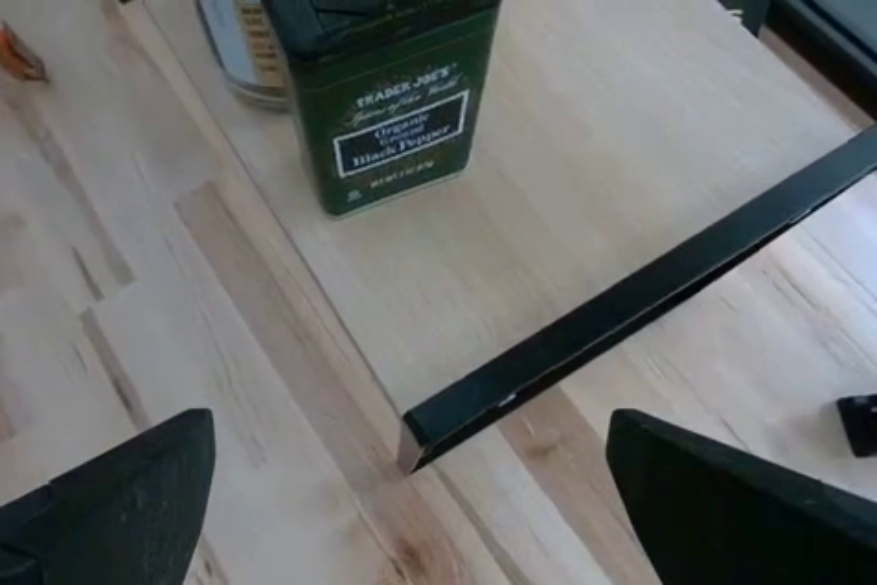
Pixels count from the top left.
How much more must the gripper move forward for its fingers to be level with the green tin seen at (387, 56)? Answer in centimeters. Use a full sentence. For the fingertips to be even with the green tin, the arm must advance 7.1 cm.
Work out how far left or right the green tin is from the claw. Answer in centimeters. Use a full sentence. With respect to the gripper tips, the lateral displacement of the green tin is 0.3 cm to the left.
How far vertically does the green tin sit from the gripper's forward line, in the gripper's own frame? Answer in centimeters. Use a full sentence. In end-effector coordinates, the vertical delta from the gripper's pointing axis to the green tin is 6.9 cm up.
